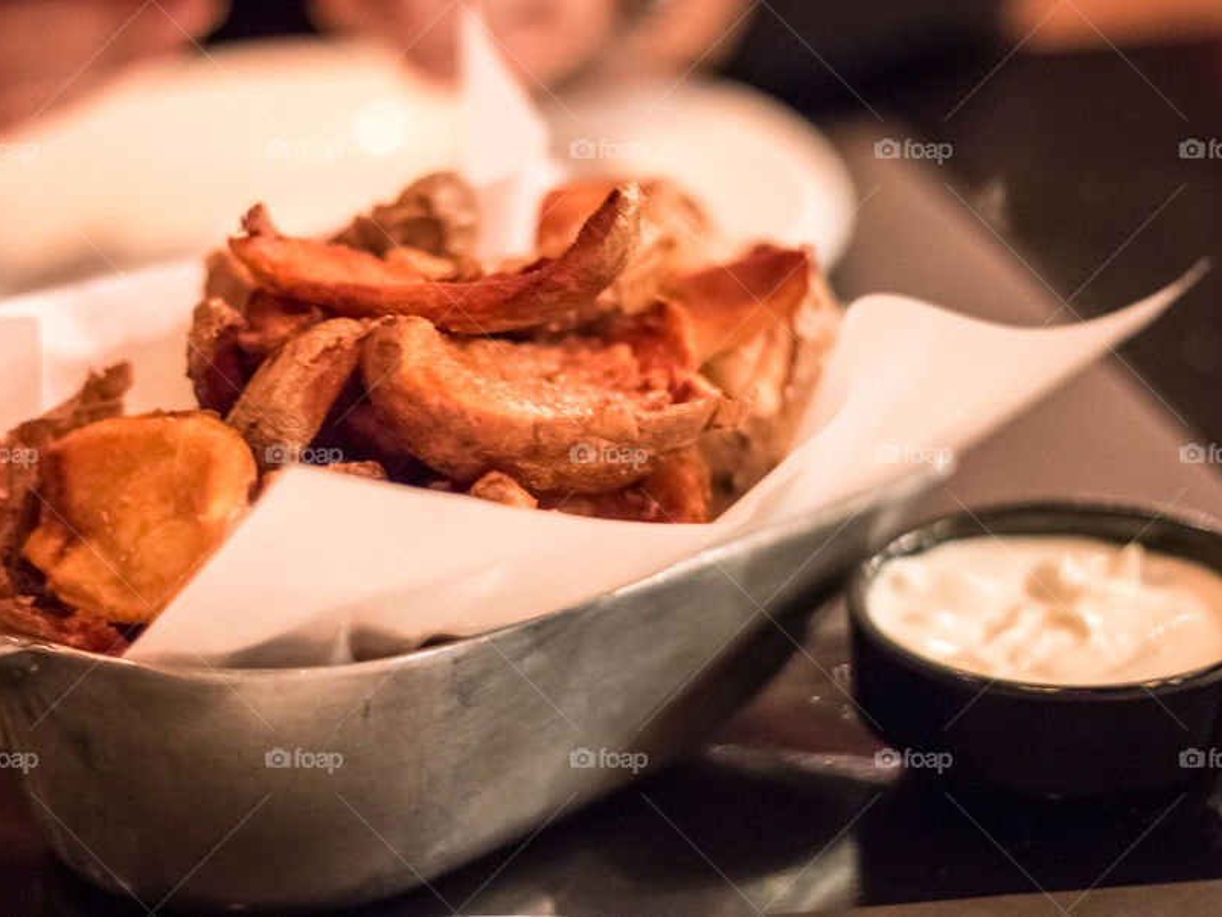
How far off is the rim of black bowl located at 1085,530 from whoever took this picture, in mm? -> The range from the camera to the rim of black bowl located at 1085,530 is 401 millimetres.
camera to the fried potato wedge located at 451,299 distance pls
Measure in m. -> The fried potato wedge located at 451,299 sits 0.355 metres from the camera.
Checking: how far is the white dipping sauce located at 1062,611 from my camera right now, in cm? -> The estimated depth of the white dipping sauce located at 1062,611 from the camera is 37.8 centimetres.
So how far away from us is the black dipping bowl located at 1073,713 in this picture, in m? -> From the viewpoint of this photo, the black dipping bowl located at 1073,713 is 0.350 metres away.
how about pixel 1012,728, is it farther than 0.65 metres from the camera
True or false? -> false
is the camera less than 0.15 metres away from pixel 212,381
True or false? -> false
